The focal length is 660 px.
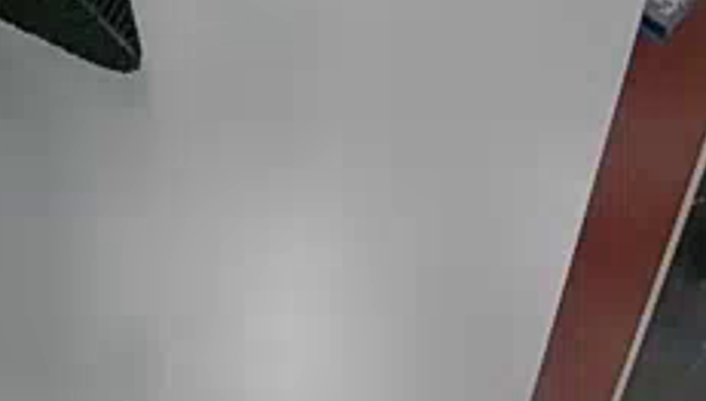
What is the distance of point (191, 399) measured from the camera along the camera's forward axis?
10.83 inches

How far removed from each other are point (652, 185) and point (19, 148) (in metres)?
2.550

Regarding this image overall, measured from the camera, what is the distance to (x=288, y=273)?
284 millimetres

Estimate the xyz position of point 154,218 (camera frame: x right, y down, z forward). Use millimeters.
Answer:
(-68, 7, 235)

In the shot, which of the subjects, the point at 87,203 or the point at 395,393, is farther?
the point at 395,393

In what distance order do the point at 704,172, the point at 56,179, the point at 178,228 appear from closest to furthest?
the point at 56,179 → the point at 178,228 → the point at 704,172

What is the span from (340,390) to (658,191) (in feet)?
8.119

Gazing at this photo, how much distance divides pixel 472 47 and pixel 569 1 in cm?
7.3

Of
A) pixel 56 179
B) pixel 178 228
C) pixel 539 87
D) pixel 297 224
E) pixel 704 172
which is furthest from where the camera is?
pixel 704 172

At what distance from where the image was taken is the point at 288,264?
28.2cm

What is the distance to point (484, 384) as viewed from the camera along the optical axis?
0.434 meters

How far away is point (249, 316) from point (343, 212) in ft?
0.197

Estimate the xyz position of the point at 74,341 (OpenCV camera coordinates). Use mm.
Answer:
(-95, 49, 232)

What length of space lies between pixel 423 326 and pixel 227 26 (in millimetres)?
203

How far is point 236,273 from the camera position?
0.267m

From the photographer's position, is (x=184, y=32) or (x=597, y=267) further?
(x=597, y=267)

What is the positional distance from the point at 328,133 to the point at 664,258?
288.5 cm

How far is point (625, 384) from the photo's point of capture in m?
3.054

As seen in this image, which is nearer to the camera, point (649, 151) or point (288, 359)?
point (288, 359)

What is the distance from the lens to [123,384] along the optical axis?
9.90 inches

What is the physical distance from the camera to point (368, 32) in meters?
0.264

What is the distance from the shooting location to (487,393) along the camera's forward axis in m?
0.442

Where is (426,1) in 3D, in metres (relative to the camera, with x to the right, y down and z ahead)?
(0.031, -0.082, 0.277)
